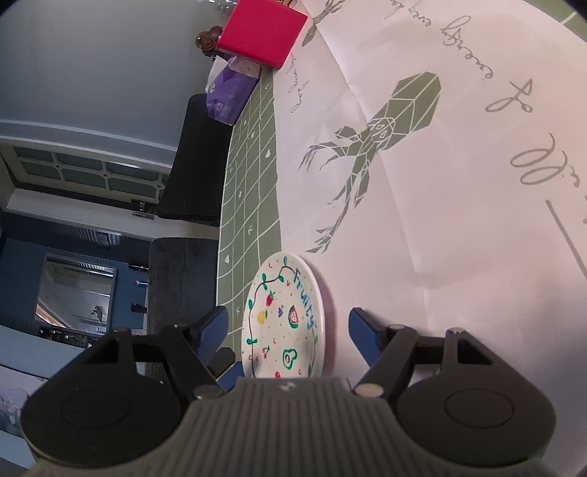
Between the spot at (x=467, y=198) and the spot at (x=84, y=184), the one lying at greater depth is the spot at (x=84, y=184).
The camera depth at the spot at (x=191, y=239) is 19.7 inches.
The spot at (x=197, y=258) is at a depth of 19.3 inches.
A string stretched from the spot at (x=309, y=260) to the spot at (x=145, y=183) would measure 61.5 inches.
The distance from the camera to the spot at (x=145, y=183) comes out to 57.3 inches.
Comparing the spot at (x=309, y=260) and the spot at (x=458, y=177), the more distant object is the spot at (x=309, y=260).
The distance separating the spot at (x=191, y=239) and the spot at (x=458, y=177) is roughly 18.5 inches.
